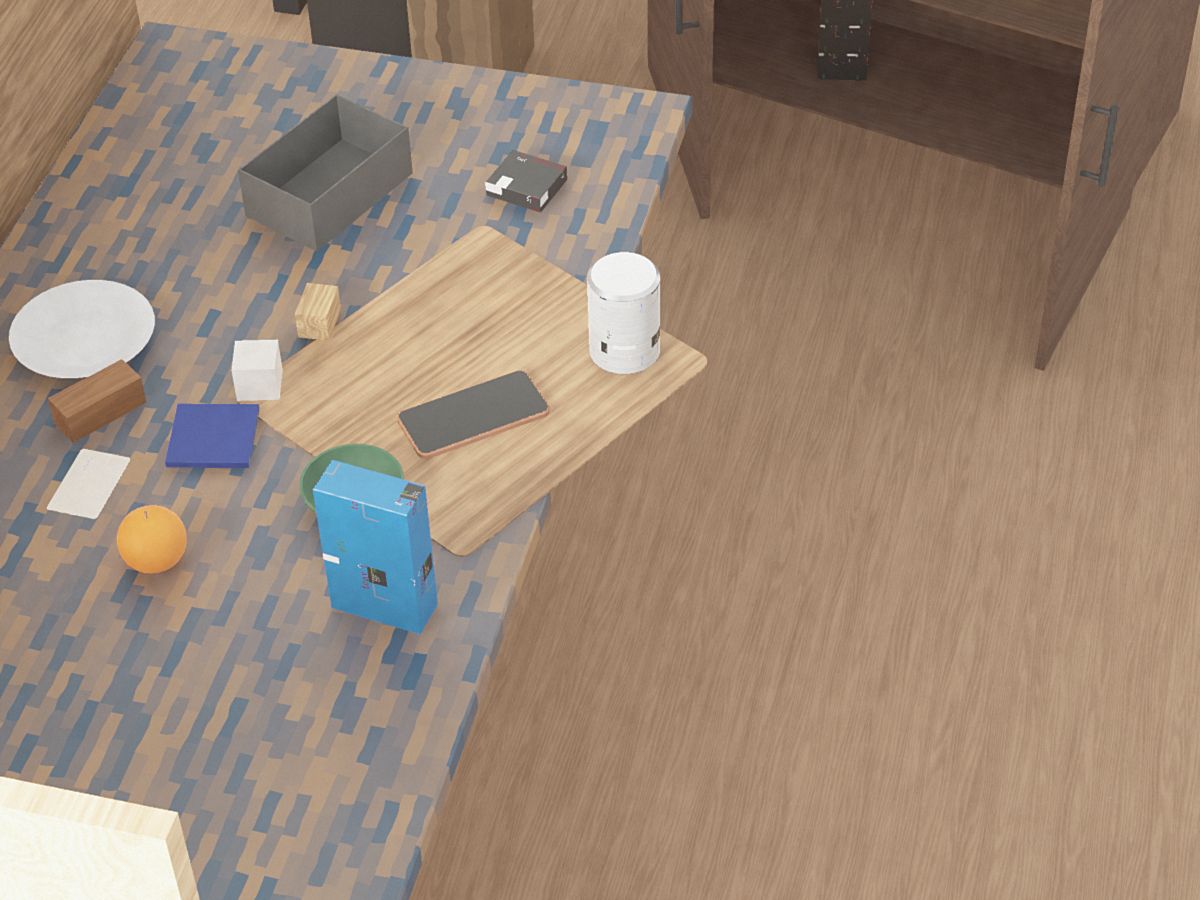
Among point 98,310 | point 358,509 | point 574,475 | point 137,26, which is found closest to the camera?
point 358,509

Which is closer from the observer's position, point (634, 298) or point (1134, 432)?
point (634, 298)

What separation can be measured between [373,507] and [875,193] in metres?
1.720

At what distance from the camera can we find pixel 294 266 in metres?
2.579

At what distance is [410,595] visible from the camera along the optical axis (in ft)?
7.129

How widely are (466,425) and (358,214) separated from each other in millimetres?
367

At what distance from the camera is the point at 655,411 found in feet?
10.879

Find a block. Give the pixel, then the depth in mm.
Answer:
(97,400), 2386 mm

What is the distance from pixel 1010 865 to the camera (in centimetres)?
277.6

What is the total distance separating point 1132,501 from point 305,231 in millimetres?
1239

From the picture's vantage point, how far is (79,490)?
7.704 feet

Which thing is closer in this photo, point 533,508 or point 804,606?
point 533,508

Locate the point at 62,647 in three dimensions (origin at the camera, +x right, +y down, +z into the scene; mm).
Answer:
(-504, 185, 2208)

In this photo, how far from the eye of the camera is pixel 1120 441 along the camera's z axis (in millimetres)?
3258

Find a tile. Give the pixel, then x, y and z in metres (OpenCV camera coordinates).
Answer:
(212, 436), at (-0.393, -0.014, 2.385)

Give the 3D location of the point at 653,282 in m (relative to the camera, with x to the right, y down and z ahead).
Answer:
(0.054, -0.169, 2.381)

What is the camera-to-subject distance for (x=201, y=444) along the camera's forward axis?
237.7cm

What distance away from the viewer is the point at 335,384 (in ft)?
8.021

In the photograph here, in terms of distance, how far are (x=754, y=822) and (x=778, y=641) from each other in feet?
0.930
